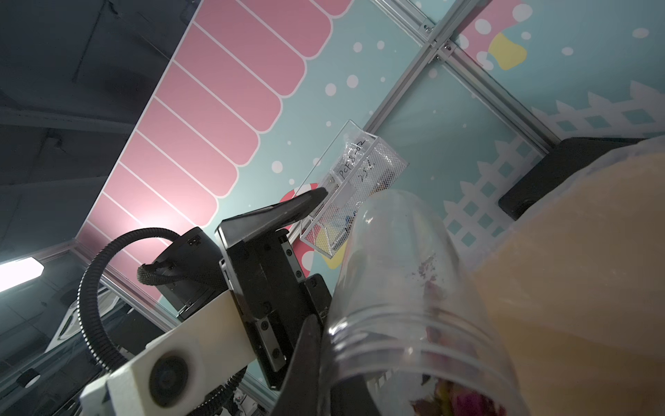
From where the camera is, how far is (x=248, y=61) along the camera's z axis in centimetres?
59.1

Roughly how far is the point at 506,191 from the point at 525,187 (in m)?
0.07

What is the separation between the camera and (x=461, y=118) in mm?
571

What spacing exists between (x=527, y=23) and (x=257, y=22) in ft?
1.81

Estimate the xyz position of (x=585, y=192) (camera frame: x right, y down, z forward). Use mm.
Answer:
(193, -6, 173)

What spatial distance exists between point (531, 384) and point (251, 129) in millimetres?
650

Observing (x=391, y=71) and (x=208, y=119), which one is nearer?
(x=391, y=71)

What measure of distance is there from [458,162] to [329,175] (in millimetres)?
329

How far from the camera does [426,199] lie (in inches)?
24.10

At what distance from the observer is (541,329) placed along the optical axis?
187 mm

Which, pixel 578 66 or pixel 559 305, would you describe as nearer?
pixel 559 305

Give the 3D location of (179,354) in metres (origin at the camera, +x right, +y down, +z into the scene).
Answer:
(-0.074, 0.071, 0.116)

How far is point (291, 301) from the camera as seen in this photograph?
17.4cm

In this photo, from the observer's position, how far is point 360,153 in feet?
1.70

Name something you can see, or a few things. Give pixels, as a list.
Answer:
- clear plastic jar (406, 288)

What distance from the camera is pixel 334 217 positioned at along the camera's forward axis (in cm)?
49.9

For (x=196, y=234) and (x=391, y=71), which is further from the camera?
(x=391, y=71)

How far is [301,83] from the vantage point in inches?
23.14
